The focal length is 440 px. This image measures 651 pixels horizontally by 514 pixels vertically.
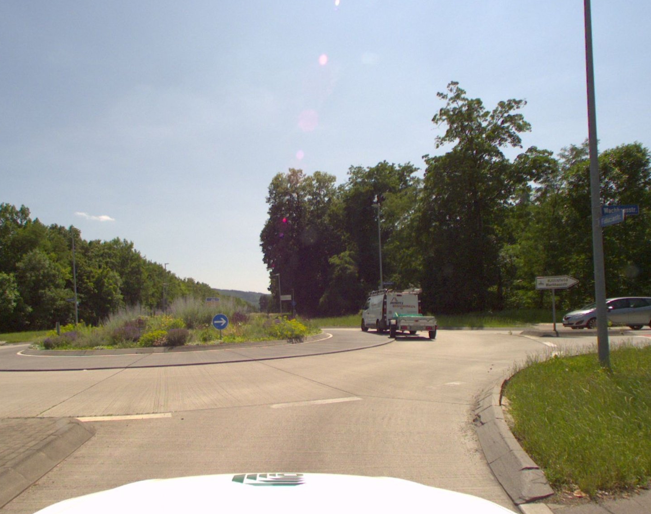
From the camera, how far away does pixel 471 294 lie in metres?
37.8

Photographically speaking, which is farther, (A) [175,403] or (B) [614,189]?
(B) [614,189]

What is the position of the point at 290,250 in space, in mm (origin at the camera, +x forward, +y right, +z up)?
(60143, -5170, 809)

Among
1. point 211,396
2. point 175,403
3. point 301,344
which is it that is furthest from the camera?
point 301,344

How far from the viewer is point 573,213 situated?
1408 inches

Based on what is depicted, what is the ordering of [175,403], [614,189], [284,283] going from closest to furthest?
1. [175,403]
2. [614,189]
3. [284,283]

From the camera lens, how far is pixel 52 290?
47108 millimetres

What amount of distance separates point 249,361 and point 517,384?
24.5 ft

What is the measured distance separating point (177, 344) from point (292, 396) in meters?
8.34

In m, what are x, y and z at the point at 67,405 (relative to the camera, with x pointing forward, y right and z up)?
(6.43, -4.25, -2.39)

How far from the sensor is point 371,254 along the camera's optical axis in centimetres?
6305

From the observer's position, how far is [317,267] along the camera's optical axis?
68.1 m

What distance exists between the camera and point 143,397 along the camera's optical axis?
23.3ft

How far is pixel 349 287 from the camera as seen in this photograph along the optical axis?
55.8m

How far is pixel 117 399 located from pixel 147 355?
6.18 meters

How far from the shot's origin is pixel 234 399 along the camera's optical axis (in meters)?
6.96

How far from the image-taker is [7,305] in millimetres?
41435

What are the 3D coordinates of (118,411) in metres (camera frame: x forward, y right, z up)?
(6.08, -3.17, -2.32)

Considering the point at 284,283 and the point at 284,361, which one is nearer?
the point at 284,361

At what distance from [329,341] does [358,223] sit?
1914 inches

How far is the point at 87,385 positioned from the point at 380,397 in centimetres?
593

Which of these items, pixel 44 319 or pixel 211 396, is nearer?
pixel 211 396

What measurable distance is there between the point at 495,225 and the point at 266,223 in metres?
34.0
